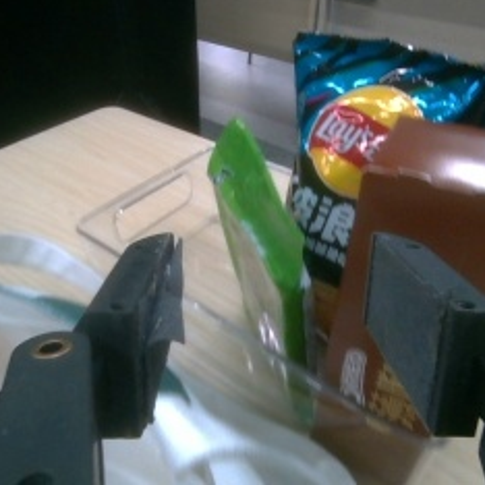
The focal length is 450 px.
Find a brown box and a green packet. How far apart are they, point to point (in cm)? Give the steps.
Brown box: at (457, 181), depth ≈ 13.4 cm
Green packet: at (260, 231), depth ≈ 20.4 cm
Offset in the image plane ≈ 5.6 cm
Depth offset = 20.4 - 13.4 = 7.0 cm
Distance = √(offset in the image plane² + depth offset²) = √(5.6² + 7.0²) = 9.0 cm
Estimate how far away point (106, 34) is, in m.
1.395
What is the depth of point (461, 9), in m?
1.193
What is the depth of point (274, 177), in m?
0.501
